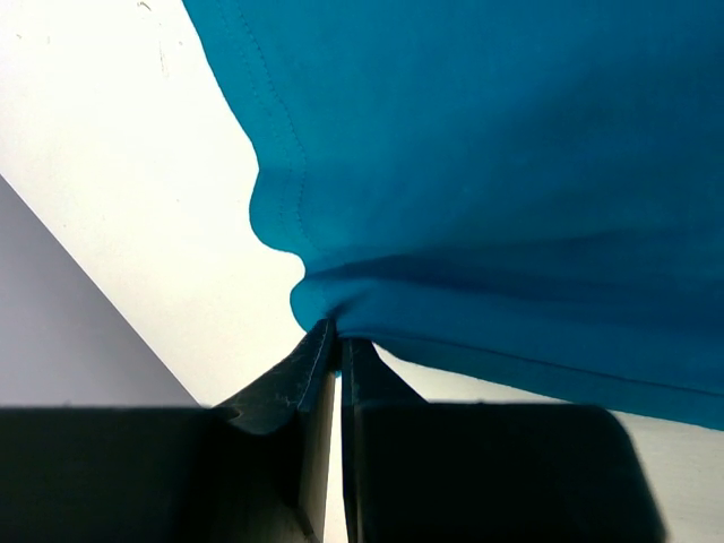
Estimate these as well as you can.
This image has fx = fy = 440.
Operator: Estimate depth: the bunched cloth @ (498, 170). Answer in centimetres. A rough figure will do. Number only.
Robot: 11
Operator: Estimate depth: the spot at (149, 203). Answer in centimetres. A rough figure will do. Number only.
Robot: 20
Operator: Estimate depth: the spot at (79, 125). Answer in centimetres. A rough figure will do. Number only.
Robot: 19
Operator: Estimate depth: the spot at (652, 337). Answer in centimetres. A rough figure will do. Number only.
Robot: 12
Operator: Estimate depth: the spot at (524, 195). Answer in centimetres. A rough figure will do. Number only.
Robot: 11
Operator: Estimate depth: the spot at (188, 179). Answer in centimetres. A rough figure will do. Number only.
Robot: 18
